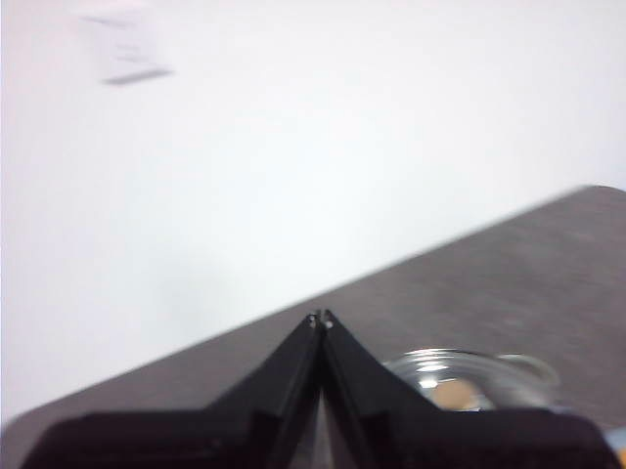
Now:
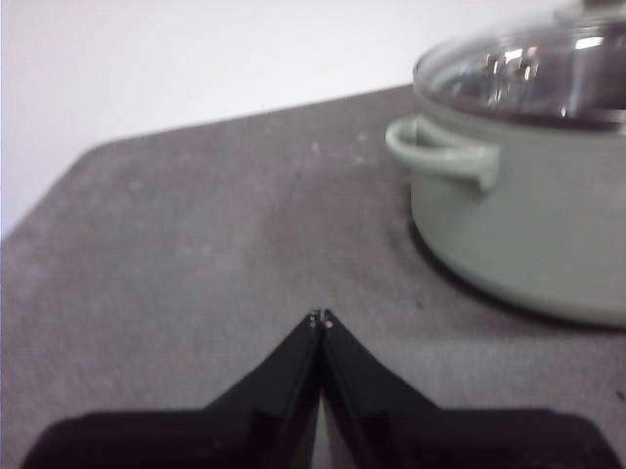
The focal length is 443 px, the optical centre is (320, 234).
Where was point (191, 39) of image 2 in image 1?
[78, 323]
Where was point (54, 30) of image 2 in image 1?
out of view
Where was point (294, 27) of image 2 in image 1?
[177, 289]
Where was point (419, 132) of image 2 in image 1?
out of view
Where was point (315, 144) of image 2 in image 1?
hidden
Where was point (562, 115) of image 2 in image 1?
out of view
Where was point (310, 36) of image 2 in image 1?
[192, 292]
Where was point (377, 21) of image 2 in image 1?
[248, 268]
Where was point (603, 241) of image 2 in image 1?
out of view
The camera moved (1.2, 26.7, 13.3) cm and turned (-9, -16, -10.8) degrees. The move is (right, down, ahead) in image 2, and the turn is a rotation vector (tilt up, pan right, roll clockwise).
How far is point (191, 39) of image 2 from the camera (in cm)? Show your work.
Match in image 1: (78, 323)
Lens distortion: small
Without the rotation = (78, 323) rotated by (9, 16, 10.8) degrees = (217, 216)
Disparity in y = 216 - 39 = 177 px
Pixels from centre = 216 - 234 = -18 px
Depth = (focal length * move down - pixels from centre * move ahead) / disparity = (443 * 26.7 - (-18) * 13.3) / 177 = (11828.1 - (-239.4)) / 177 = 12067.5 / 177 = 68.2 cm
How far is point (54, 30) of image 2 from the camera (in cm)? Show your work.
Match in image 1: out of view, so can't triangulate
Depth ≈ 65.4 cm
